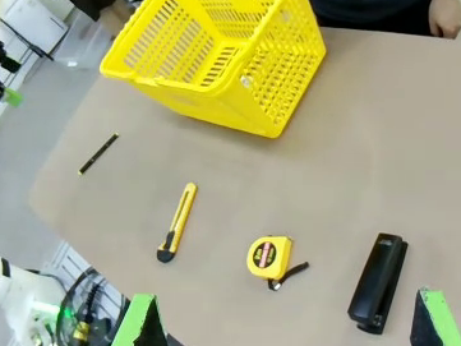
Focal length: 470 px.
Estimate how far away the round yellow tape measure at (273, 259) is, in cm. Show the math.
Physical size: about 7.0 cm
Edge pixels: (258, 239), (287, 278)
Size in the image = sqrt((287 - 258)^2 + (278 - 239)^2) = 49 px
Distance = focal length * physical size / size in the image = 470 * 7.0 / 49 = 67.1 cm
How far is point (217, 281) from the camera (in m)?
0.680
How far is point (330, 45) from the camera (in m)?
0.804
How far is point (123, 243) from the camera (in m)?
0.825
